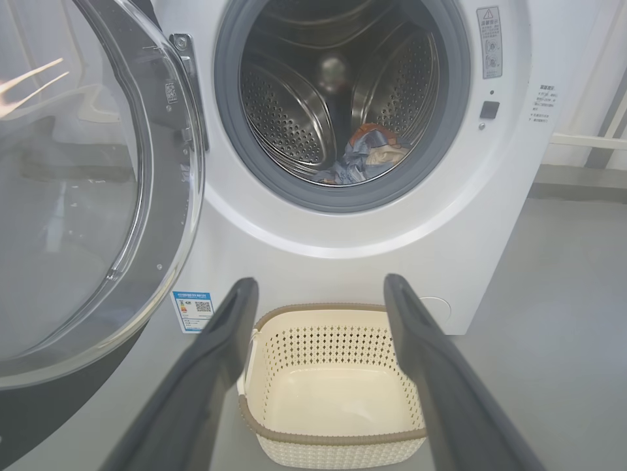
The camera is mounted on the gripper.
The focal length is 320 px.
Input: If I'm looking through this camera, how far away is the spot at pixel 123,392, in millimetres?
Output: About 552 millimetres.
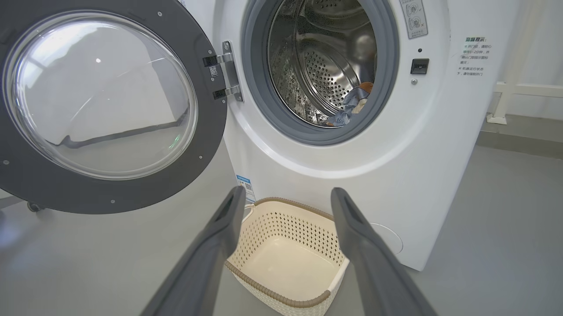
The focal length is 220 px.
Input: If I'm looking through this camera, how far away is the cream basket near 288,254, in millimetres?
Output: About 590 millimetres.
